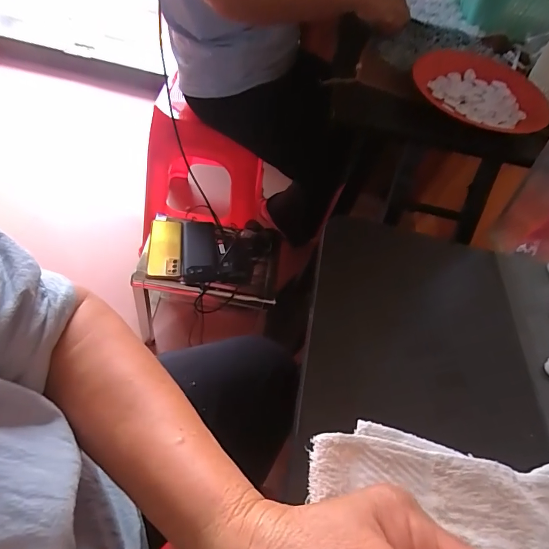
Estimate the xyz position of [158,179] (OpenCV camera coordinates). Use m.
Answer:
(-0.302, -0.248, 0.975)

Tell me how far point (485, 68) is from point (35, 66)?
189.0 cm

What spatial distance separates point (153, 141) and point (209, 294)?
40.7 cm

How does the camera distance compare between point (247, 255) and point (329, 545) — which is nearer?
point (329, 545)

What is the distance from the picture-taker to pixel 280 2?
19.00 inches

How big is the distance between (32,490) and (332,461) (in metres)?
0.169

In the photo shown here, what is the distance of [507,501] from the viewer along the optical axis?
10.24 inches

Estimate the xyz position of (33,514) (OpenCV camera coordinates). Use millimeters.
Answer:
(-116, 114, 184)

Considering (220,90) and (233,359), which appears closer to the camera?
(233,359)

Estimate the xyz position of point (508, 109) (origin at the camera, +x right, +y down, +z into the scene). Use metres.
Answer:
(0.341, -0.243, 0.581)

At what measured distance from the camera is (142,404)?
0.818ft

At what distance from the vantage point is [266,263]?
2.997ft

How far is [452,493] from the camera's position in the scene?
26.2 centimetres

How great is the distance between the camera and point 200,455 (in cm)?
22.6

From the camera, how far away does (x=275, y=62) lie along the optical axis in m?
0.772

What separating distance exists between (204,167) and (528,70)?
1.099 meters

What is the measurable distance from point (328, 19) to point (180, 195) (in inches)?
36.91

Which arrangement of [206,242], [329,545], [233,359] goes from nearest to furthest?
1. [329,545]
2. [233,359]
3. [206,242]

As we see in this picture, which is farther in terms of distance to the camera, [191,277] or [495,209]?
[191,277]

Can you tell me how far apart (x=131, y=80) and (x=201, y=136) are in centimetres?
106.8

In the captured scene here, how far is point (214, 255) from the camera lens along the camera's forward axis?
90.3 cm

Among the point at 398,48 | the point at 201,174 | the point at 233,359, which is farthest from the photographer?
the point at 201,174

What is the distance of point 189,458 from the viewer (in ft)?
0.725
